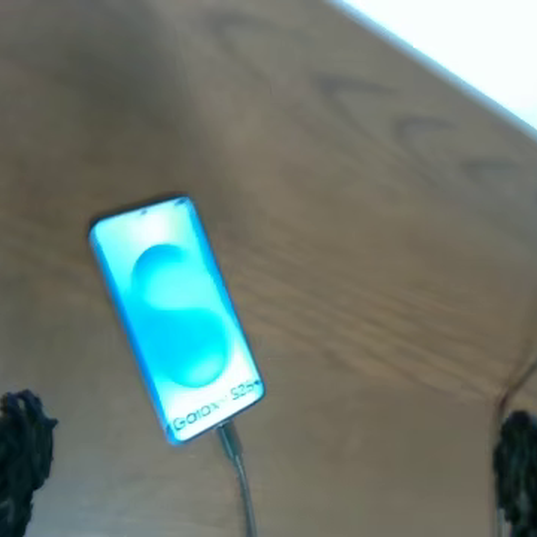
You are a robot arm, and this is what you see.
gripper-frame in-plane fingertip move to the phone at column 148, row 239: left 84 mm / down 54 mm
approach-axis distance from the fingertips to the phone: 231 mm
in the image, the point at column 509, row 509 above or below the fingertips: below
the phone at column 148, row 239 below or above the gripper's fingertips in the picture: above
